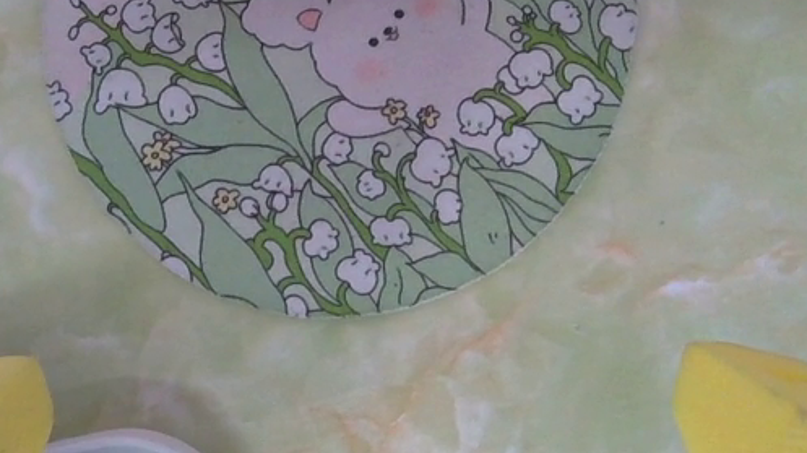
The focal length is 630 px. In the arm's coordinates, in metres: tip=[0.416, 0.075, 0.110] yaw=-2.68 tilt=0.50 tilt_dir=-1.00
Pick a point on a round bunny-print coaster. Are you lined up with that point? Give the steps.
Round bunny-print coaster: at (345, 18)
Spot straight below the gripper: (378, 277)
Offset right in the image ≈ -0.007 m
Offset up in the image ≈ 0.077 m
Image right, in the arm's axes = (cos(yaw), sin(yaw)) = (cos(-2.68), sin(-2.68)) = (-0.895, -0.445)
Image up, in the arm's axes = (-sin(yaw), cos(yaw)) = (0.445, -0.895)
Move = offset right · image right + offset up · image up = -0.007 · (-0.895, -0.445) + 0.077 · (0.445, -0.895) = (0.041, -0.066) m
New position = tip + move = (0.416, 0.075) + (0.041, -0.066) = (0.457, 0.009) m
Distance to move = √(0.041² + (-0.066)²) = 0.078 m
Lined up (within 0.02 m)? 0.078 ≥ 0.02, so no
